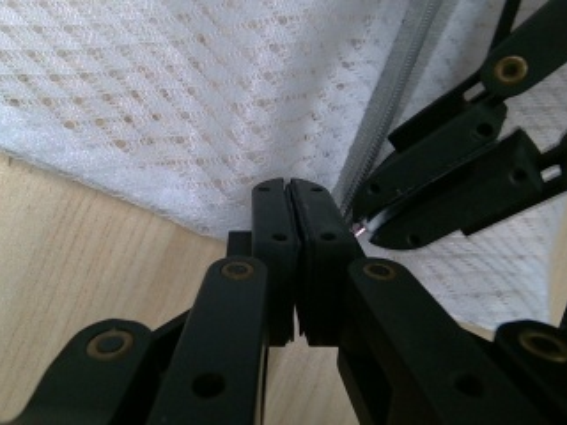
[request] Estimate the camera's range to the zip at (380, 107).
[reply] around 11.9 cm
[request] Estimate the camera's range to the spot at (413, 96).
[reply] around 12.2 cm
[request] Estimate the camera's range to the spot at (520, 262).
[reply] around 13.3 cm
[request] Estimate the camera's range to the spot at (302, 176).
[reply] around 11.3 cm
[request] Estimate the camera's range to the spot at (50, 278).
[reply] around 9.7 cm
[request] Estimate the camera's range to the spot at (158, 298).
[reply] around 10.5 cm
